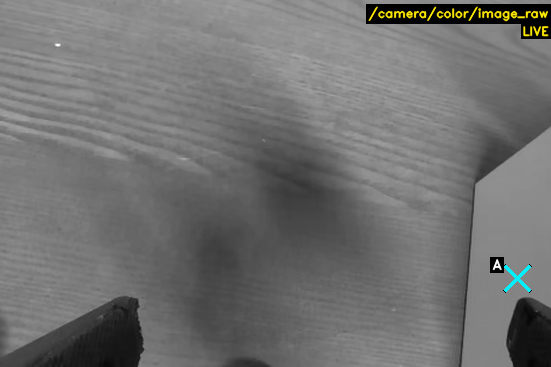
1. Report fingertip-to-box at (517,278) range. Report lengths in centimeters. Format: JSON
{"result_cm": 19.4}
